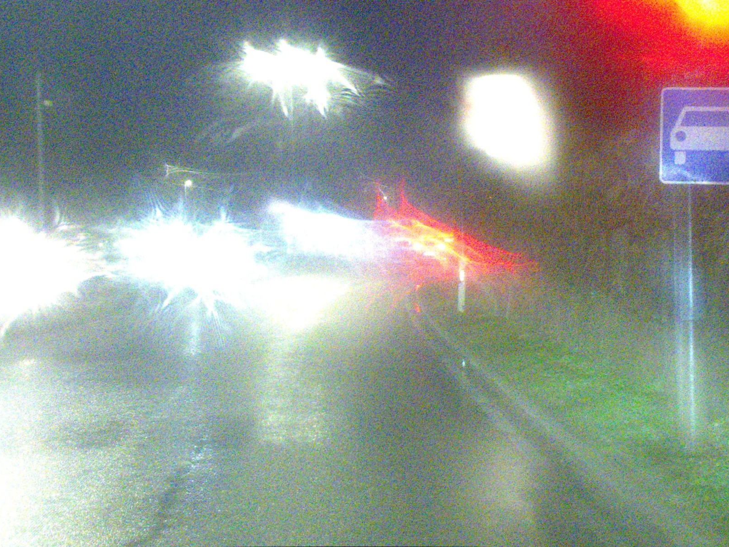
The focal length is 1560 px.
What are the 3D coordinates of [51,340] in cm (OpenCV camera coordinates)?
(-473, 100, 2348)

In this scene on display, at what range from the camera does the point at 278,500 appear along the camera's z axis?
926cm

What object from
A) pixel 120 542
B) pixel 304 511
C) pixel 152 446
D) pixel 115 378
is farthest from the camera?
pixel 115 378

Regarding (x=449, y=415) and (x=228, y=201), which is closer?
(x=449, y=415)

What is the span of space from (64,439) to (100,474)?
213 centimetres

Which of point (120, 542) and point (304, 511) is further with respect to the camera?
point (304, 511)

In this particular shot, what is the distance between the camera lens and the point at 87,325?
2752 centimetres

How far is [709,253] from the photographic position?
1176 centimetres

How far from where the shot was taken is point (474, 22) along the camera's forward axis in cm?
2423

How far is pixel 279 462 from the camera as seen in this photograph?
35.7 feet

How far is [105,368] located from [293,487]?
919cm

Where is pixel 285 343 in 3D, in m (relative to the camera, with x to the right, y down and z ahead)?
(-3.55, 3.13, 70.45)

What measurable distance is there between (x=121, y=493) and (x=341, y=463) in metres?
1.74

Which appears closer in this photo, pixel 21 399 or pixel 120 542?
pixel 120 542

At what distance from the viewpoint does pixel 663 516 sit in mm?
8568

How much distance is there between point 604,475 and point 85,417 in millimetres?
5254

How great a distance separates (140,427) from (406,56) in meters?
12.7

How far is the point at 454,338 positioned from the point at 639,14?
15.2m

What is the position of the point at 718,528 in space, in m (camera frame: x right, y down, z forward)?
(1.74, 1.25, 7.69)

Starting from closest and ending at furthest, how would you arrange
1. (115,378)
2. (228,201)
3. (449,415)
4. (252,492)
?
(252,492), (449,415), (115,378), (228,201)

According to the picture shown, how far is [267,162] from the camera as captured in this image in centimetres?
7049

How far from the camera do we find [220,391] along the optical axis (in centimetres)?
1588

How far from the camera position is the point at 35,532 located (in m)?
8.09
